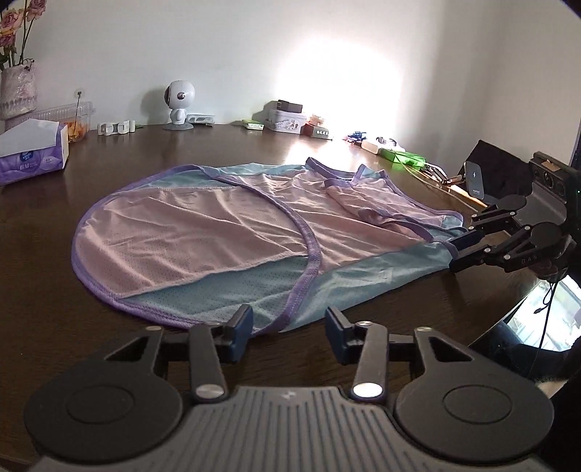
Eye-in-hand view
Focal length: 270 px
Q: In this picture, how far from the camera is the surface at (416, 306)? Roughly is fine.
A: ~215 mm
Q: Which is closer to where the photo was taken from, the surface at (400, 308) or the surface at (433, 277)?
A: the surface at (400, 308)
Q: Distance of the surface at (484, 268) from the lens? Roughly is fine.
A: ~299 mm
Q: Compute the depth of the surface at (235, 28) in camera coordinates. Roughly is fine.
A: ~589 mm
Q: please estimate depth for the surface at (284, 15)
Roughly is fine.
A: ~603 mm
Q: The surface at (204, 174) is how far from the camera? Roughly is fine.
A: ~359 mm
